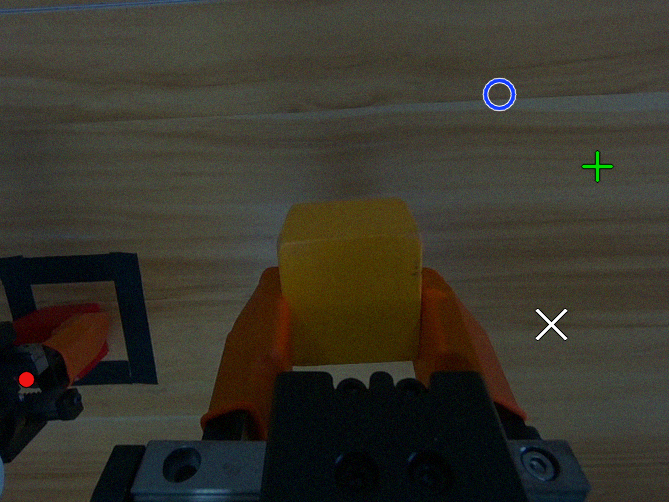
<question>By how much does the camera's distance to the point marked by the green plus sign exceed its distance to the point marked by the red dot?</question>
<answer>0.045 metres</answer>
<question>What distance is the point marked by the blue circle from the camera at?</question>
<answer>0.252 metres</answer>
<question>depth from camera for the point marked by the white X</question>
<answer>0.289 metres</answer>
